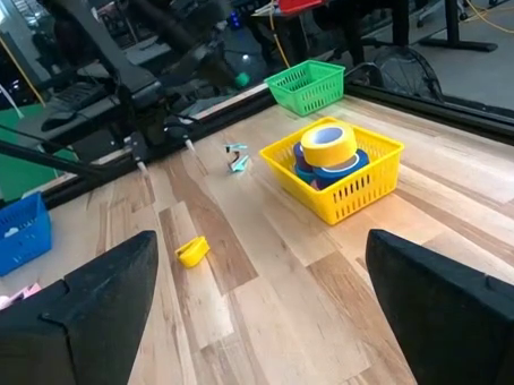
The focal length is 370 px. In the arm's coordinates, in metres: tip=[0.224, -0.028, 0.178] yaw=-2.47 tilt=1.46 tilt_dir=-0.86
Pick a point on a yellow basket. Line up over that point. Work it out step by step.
Yellow basket: at (366, 186)
Going straight down, the gripper lands: below the picture
Gap right in the picture: about 0.079 m
Gap up in the picture: about 0.254 m
Picture right, in the arm's axes = (cos(yaw), sin(yaw)) = (cos(-2.47), sin(-2.47)) = (-0.783, -0.622)
Picture up, in the arm's axes = (-sin(yaw), cos(yaw)) = (0.622, -0.783)
Move = gap right * picture right + gap up * picture up = 0.079 * (-0.783, -0.622) + 0.254 * (0.622, -0.783) = (0.096, -0.248) m
Target = tip + move = (0.224, -0.028) + (0.096, -0.248) = (0.320, -0.276) m
Length of the move = sqrt(0.096^2 + (-0.248)^2) = 0.266 m
Lined up before moving (within 0.02 m)? 0.266 >= 0.02, so no
